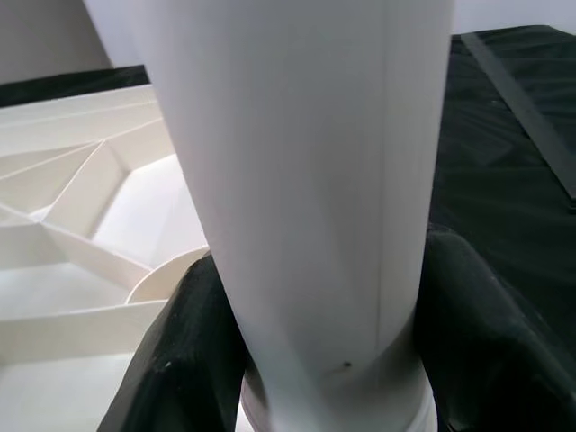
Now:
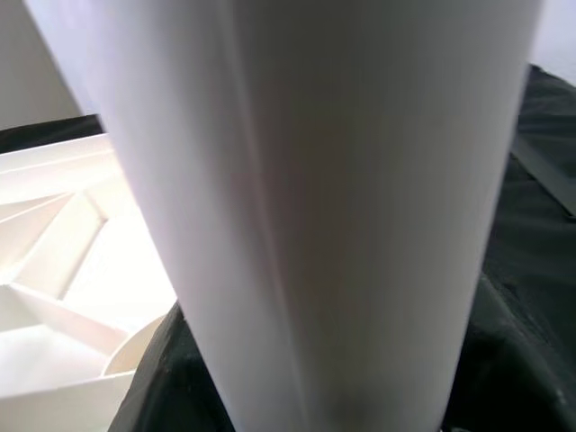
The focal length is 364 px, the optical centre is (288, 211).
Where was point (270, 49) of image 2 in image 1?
out of view
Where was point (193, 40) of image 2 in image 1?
out of view
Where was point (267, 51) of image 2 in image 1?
out of view
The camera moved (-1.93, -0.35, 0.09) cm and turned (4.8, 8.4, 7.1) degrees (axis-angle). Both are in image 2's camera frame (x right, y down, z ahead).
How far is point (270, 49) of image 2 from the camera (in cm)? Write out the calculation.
In image 1: out of view, so can't triangulate
Depth ≈ 3.9 cm
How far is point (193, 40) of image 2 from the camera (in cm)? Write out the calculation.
In image 1: out of view, so can't triangulate
Depth ≈ 4.0 cm
